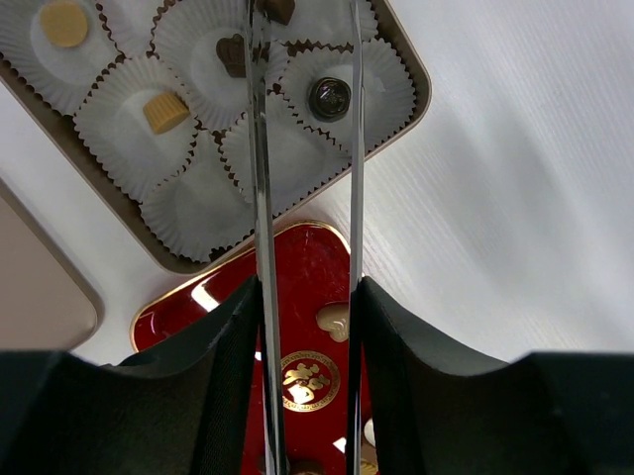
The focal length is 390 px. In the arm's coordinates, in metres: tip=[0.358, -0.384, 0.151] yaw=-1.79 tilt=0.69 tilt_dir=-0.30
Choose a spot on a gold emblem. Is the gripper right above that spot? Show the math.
Gold emblem: pixel (311, 383)
Spot straight below the gripper: (299, 231)
Gap right in the image ≈ 0.008 m
Gap up in the image ≈ -0.125 m
Image right, in the arm's axes = (cos(yaw), sin(yaw)) = (cos(-1.79), sin(-1.79)) = (-0.217, -0.976)
Image up, in the arm's axes = (-sin(yaw), cos(yaw)) = (0.976, -0.217)
Move = gap right · image right + gap up · image up = 0.008 · (-0.217, -0.976) + (-0.125) · (0.976, -0.217) = (-0.124, 0.019) m
Goal = tip + move = (0.358, -0.384) + (-0.124, 0.019) = (0.234, -0.365) m
Length of the move = √((-0.124)² + 0.019²) = 0.125 m
Lined up (within 0.02 m)? 0.125 ≥ 0.02, so no
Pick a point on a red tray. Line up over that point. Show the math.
Red tray: pixel (311, 251)
Spot straight below the gripper: (299, 231)
Gap right in the image ≈ 0.009 m
Gap up in the image ≈ -0.016 m
Image right, in the arm's axes = (cos(yaw), sin(yaw)) = (cos(-1.79), sin(-1.79)) = (-0.217, -0.976)
Image up, in the arm's axes = (-sin(yaw), cos(yaw)) = (0.976, -0.217)
Move = gap right · image right + gap up · image up = 0.009 · (-0.217, -0.976) + (-0.016) · (0.976, -0.217) = (-0.018, -0.005) m
Goal = tip + move = (0.358, -0.384) + (-0.018, -0.005) = (0.340, -0.389) m
Length of the move = √((-0.018)² + (-0.005)²) = 0.019 m
Lined up to begin with (within 0.02 m)? 0.019 < 0.02, so yes
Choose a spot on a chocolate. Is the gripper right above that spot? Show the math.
Chocolate: pixel (329, 96)
Spot straight below the gripper: (299, 231)
Gap right in the image ≈ 0.019 m
Gap up in the image ≈ 0.087 m
Image right, in the arm's axes = (cos(yaw), sin(yaw)) = (cos(-1.79), sin(-1.79)) = (-0.217, -0.976)
Image up, in the arm's axes = (-sin(yaw), cos(yaw)) = (0.976, -0.217)
Move = gap right · image right + gap up · image up = 0.019 · (-0.217, -0.976) + 0.087 · (0.976, -0.217) = (0.081, -0.037) m
Goal = tip + move = (0.358, -0.384) + (0.081, -0.037) = (0.439, -0.421) m
Length of the move = √(0.081² + (-0.037)²) = 0.089 m
Lined up (within 0.02 m)? 0.089 ≥ 0.02, so no
